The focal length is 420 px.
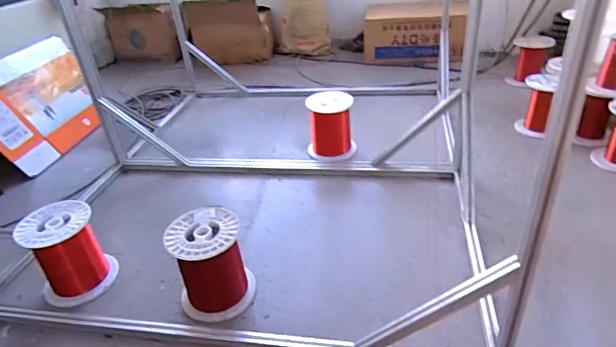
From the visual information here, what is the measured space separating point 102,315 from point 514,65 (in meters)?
2.244

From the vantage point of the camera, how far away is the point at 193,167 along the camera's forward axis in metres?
1.765

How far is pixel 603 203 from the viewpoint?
4.705ft

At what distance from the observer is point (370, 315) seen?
1.145 meters

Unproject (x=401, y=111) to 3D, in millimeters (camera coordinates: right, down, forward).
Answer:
(566, -373, 2566)

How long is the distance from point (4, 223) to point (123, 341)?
104.8 cm

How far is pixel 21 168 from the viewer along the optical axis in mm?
1816

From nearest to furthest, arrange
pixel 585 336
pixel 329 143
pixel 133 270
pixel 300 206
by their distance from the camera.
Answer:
pixel 585 336 → pixel 133 270 → pixel 300 206 → pixel 329 143

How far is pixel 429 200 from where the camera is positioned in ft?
4.879

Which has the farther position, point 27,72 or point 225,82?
point 225,82

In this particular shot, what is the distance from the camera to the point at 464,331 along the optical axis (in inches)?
41.37

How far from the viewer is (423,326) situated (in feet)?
3.017

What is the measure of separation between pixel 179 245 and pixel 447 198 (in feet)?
2.983

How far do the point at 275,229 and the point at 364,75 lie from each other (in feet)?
5.253

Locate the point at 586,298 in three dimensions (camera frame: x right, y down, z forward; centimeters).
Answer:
(70.6, 31.7, 107.6)

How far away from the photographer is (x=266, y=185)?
1664 mm

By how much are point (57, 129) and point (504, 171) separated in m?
1.999

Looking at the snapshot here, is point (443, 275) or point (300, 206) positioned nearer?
point (443, 275)

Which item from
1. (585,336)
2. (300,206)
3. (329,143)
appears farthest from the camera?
(329,143)

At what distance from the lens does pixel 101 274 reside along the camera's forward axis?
1.268 meters

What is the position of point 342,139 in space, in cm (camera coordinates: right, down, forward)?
(14.4, -14.1, 178.7)

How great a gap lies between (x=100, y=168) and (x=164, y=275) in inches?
34.17

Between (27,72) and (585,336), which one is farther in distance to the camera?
(27,72)
